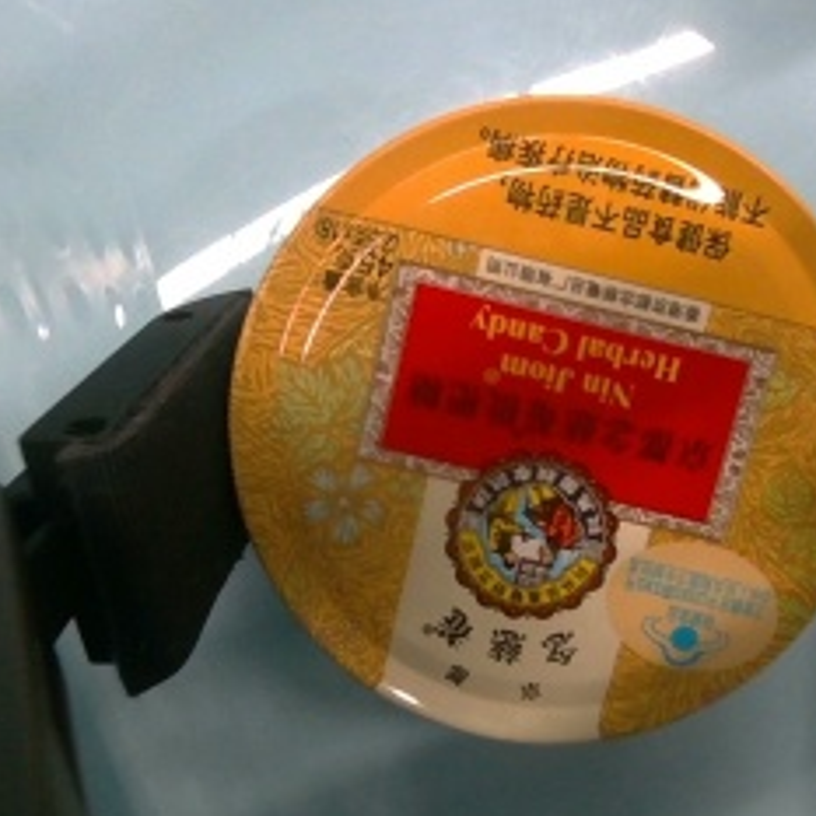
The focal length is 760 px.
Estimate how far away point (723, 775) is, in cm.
11.2
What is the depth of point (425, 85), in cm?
10.0
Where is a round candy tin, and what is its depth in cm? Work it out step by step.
Pixel: (558, 369)
Opposite edges: (556, 99), (556, 740)
Size in the image = 740 - 99 = 641 px
Actual size: about 6.4 cm
Depth = focal length * actual size / size in the image = 760 * 6.4 / 641 = 7.6 cm
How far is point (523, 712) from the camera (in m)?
0.078
